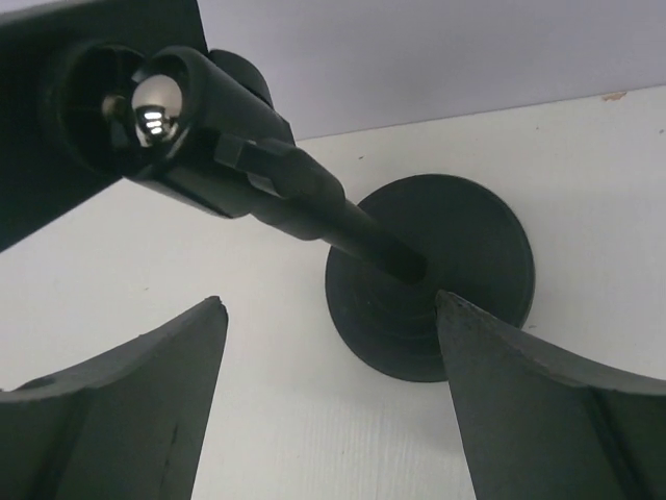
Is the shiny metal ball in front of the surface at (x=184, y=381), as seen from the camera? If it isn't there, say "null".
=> yes
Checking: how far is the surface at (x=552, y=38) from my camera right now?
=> approx. 17.7 centimeters
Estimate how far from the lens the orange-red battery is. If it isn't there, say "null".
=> null
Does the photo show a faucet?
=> no
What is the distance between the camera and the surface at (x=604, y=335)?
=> approx. 17.9 centimeters
